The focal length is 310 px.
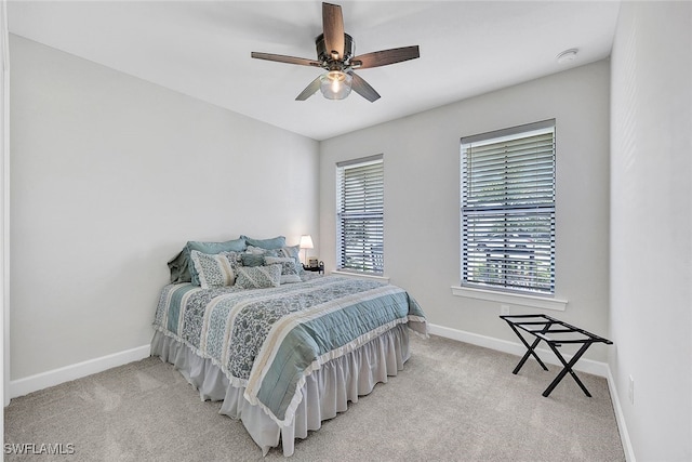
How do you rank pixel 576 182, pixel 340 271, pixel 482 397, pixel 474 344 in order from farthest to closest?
1. pixel 340 271
2. pixel 474 344
3. pixel 576 182
4. pixel 482 397

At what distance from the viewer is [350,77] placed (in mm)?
2277

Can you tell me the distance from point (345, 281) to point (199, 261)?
143 cm

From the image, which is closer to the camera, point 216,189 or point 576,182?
point 576,182

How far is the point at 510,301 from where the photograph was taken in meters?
3.12

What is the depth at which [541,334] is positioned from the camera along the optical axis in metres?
2.42

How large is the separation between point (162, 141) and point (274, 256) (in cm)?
165

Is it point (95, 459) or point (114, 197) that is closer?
point (95, 459)

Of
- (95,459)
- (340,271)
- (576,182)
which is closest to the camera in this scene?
(95,459)

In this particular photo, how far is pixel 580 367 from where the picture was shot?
108 inches

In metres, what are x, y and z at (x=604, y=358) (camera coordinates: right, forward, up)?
(2.23, 2.63, -1.10)

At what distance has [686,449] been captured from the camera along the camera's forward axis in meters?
0.91

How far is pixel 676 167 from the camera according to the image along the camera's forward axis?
1040mm

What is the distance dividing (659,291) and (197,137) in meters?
3.88

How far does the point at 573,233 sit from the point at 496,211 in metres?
0.70

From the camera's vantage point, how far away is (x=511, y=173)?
3148mm

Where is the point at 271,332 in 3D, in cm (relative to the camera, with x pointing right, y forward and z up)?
(-46, 190, -63)

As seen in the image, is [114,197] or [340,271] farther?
[340,271]

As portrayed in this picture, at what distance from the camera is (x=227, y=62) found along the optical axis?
2689 mm

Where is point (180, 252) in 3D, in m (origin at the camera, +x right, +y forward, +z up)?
(-1.77, 3.27, -0.23)

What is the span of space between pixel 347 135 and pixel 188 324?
3.31 m

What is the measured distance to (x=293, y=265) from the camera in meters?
3.31

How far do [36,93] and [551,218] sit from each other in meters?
4.55
